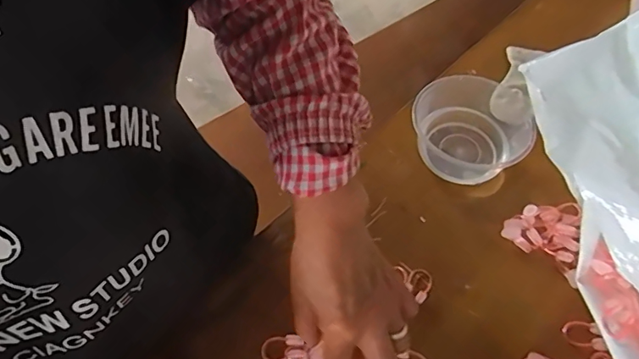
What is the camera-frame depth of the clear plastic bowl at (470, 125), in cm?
49.6
